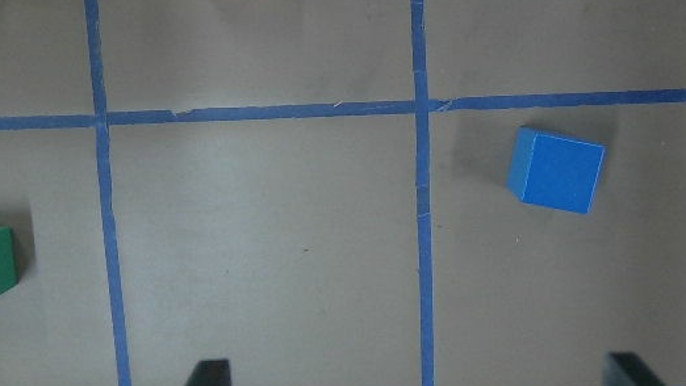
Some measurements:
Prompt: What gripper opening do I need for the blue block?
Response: 0.062 meters

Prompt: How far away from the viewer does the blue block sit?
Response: 0.417 meters

